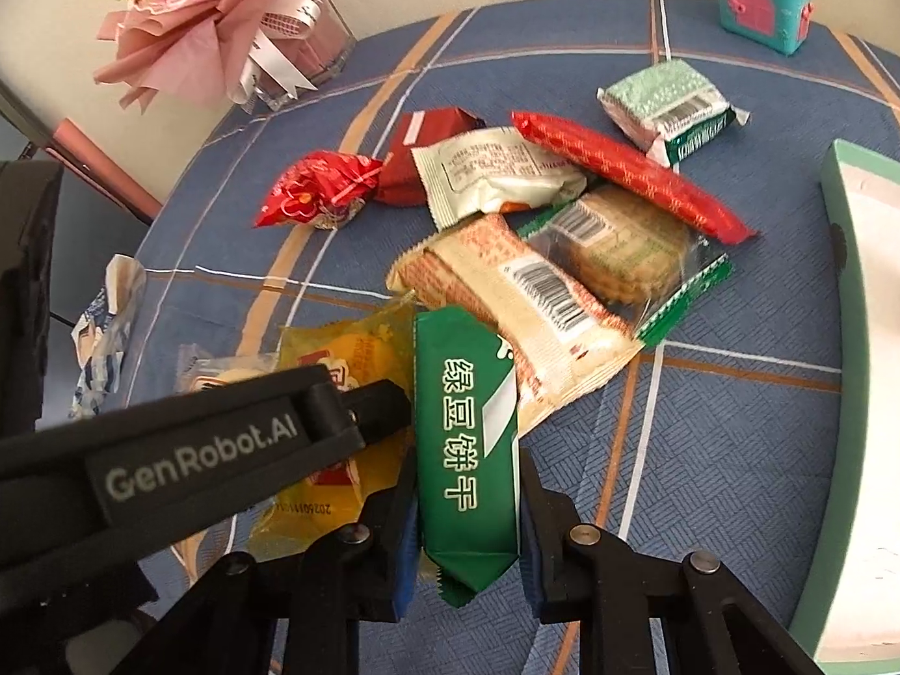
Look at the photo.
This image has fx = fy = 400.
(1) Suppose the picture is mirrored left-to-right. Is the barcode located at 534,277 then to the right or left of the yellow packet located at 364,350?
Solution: left
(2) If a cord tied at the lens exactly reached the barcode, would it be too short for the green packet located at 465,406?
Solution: no
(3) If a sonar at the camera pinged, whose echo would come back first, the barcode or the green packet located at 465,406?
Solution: the green packet
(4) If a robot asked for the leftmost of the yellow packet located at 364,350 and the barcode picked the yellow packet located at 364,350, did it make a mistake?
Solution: no
